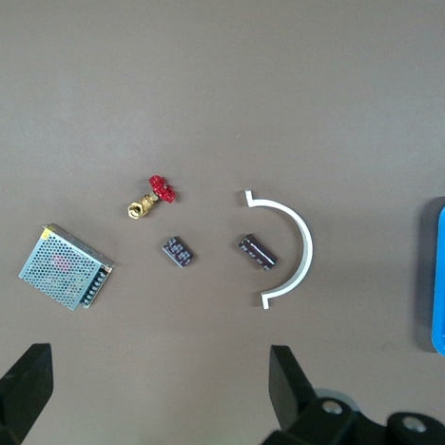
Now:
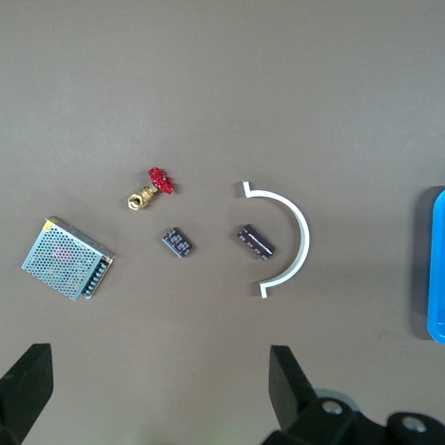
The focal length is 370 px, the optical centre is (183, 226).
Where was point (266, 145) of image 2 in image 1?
[269, 153]
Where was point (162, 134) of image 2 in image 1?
[163, 141]
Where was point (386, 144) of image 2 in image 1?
[391, 153]
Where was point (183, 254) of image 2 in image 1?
[184, 263]
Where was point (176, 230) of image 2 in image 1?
[177, 239]
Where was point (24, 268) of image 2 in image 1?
[21, 277]
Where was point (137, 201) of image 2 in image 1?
[137, 209]
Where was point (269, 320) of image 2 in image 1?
[271, 331]
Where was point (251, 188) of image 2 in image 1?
[253, 197]
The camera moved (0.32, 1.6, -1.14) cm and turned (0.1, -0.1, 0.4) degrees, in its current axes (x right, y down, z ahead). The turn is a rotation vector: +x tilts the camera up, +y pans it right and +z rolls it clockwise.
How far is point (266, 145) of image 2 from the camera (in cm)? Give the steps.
In image 1: (269, 153)
Lens distortion: small
With the camera's turn undone = (269, 153) rotated by (-0.1, 0.1, -0.4) degrees = (269, 153)
Parallax in y = 153 − 145 = 8 px, too small to triangulate
Depth by eye ≈ 60.6 cm
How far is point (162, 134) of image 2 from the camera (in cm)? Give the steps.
In image 1: (163, 141)
Lens distortion: small
With the camera's turn undone = (163, 141) rotated by (-0.1, 0.1, -0.4) degrees = (163, 142)
Parallax in y = 142 − 134 = 8 px, too small to triangulate
Depth by eye ≈ 61.4 cm
